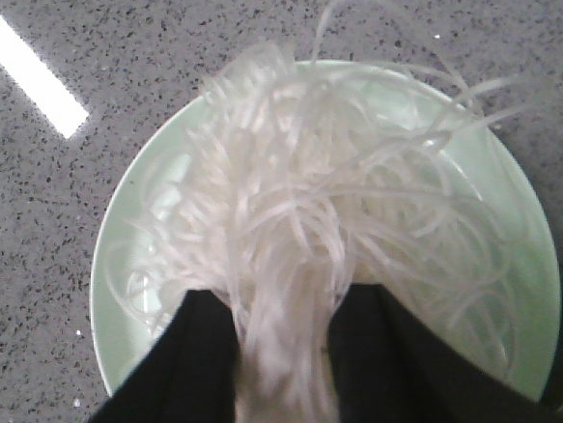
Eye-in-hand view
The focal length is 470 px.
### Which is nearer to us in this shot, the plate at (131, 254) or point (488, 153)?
point (488, 153)

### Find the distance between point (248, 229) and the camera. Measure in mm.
141

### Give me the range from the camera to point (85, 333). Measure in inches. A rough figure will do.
9

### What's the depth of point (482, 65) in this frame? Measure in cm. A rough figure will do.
21

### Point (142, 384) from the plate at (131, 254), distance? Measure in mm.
146

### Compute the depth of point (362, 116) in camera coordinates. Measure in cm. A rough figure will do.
18

